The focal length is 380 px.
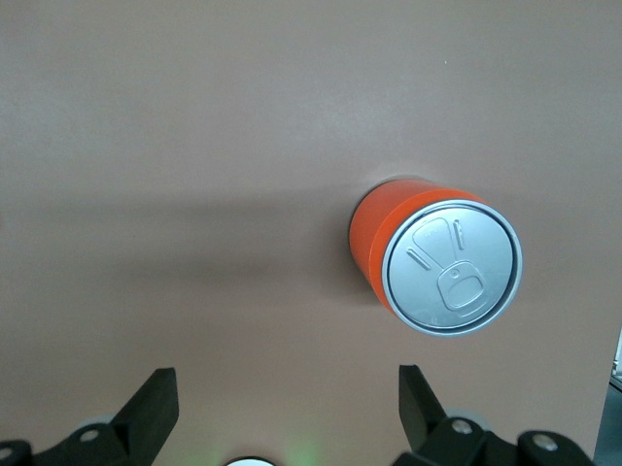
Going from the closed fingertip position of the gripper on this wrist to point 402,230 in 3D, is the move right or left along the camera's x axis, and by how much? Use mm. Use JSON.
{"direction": "right", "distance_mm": 110}

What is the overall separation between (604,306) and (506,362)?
0.648 ft

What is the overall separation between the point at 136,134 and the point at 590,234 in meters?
0.760

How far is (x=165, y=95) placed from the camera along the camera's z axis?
560 millimetres

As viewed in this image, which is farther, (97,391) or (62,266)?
(97,391)

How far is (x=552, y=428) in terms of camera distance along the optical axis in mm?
720

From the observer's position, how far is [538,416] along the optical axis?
2.337 feet

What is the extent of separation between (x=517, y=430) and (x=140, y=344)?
721 mm

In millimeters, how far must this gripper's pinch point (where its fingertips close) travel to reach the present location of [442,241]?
301

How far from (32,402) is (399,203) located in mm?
722

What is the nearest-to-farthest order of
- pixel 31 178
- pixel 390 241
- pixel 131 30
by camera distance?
pixel 390 241 → pixel 131 30 → pixel 31 178

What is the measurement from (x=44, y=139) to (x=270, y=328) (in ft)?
1.519

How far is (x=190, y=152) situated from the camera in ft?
1.903

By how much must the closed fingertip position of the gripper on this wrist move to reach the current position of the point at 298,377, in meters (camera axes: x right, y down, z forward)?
(-0.015, 0.196, 0.509)

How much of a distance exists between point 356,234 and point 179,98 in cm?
33.4

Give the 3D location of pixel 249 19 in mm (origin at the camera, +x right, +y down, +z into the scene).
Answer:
(-93, -312, 542)

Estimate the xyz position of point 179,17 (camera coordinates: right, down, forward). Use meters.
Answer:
(-0.193, -0.313, 0.537)

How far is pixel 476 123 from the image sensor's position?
1.928ft

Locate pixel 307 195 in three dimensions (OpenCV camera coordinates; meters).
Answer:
(-0.009, -0.062, 0.602)

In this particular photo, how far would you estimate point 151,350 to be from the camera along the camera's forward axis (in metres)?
0.649

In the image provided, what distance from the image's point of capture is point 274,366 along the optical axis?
66.6cm

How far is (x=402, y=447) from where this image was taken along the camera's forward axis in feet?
2.350

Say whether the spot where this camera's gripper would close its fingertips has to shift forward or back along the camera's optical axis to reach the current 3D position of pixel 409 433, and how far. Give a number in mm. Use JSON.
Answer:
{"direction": "back", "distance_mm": 26}

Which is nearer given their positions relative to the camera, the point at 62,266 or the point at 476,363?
the point at 62,266

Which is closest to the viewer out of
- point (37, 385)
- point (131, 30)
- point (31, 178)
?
point (131, 30)

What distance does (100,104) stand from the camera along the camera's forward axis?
558 mm

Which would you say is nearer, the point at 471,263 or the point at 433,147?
the point at 471,263
